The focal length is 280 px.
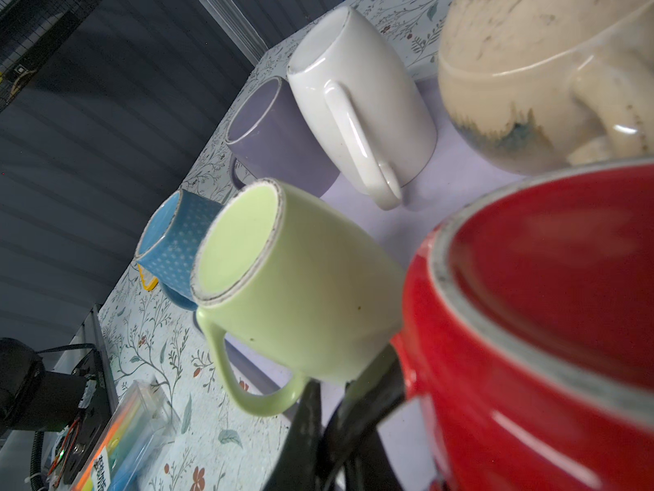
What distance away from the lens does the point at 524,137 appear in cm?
12.3

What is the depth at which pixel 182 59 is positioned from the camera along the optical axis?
0.679m

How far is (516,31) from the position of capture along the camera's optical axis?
3.99 inches

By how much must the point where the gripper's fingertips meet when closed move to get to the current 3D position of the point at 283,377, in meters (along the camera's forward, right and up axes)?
(0.107, -0.033, -0.041)

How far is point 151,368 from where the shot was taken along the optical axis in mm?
336

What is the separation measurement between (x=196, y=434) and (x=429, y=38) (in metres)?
0.419

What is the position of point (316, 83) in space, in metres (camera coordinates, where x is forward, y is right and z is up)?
(0.163, -0.006, 0.091)

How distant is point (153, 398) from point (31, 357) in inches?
7.73

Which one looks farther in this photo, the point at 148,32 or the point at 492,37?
the point at 148,32

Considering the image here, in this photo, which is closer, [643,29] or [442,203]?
[643,29]

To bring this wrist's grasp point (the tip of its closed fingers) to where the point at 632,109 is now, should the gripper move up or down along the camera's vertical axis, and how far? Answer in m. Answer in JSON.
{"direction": "up", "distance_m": 0.089}

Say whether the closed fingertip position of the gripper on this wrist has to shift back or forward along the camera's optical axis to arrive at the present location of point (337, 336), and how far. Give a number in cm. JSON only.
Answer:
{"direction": "forward", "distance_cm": 2.4}

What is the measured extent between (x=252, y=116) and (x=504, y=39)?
205 millimetres

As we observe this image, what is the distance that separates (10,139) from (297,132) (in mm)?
635

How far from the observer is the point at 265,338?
0.367 feet

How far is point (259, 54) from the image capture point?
782mm

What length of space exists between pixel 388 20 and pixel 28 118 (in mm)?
669

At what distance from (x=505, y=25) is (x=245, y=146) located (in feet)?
0.621

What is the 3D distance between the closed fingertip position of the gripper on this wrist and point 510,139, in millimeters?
132

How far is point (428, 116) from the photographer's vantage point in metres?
0.204

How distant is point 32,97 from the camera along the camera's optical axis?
0.529 meters

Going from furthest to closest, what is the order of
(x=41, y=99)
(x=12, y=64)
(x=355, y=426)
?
1. (x=41, y=99)
2. (x=12, y=64)
3. (x=355, y=426)

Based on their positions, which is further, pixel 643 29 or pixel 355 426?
pixel 643 29

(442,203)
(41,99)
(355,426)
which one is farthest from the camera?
(41,99)

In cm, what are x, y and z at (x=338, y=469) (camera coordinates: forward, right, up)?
(6.3, 0.3, -4.7)

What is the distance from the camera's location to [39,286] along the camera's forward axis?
0.576 m

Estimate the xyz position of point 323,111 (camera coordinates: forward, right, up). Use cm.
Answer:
(17.3, -0.2, 7.9)
